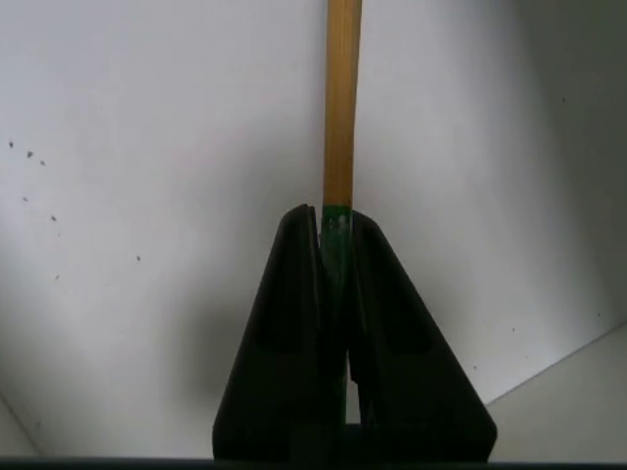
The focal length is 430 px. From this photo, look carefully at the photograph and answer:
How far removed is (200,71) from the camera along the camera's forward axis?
15.2 cm

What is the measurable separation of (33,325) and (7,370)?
0.02 meters

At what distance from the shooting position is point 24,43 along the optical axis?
0.14 meters

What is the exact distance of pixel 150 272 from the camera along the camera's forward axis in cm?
15.6

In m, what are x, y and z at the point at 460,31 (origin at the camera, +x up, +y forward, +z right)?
(0.082, 0.172, 0.059)

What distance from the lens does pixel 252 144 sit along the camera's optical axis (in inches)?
6.27

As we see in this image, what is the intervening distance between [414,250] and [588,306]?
3.57 inches

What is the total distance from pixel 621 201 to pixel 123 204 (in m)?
0.21

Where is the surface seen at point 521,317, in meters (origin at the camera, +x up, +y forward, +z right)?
(-0.037, 0.193, 0.093)

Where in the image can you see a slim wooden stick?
(342, 105)

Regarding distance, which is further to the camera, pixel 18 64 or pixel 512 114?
pixel 512 114

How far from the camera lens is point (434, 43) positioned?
171 mm

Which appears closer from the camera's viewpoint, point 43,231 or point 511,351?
point 43,231

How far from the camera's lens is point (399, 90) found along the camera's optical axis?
6.70 inches

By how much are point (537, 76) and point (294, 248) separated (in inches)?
5.53

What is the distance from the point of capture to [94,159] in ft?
0.48

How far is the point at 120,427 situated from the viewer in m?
0.16
